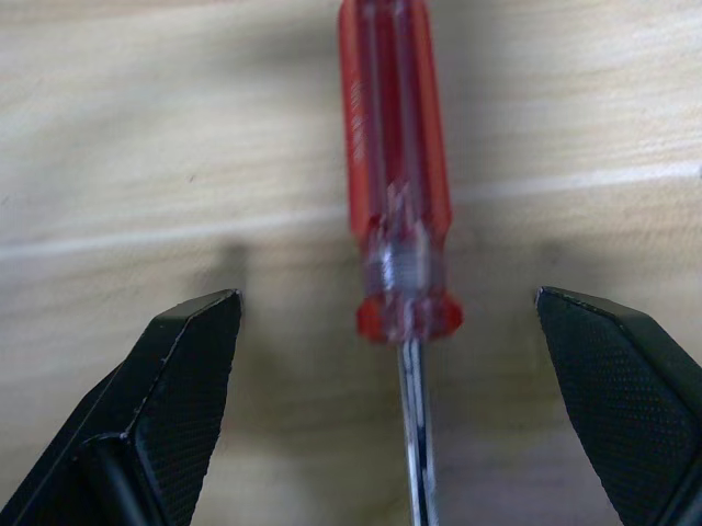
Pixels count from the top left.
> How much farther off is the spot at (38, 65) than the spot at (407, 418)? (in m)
0.031 meters
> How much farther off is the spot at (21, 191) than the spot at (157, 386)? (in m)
0.054 meters
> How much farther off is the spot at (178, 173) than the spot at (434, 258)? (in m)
0.023 meters
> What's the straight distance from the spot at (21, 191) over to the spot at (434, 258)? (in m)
0.113 meters
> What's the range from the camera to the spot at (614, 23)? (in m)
0.115 meters
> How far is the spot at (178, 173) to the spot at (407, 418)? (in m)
0.086 meters
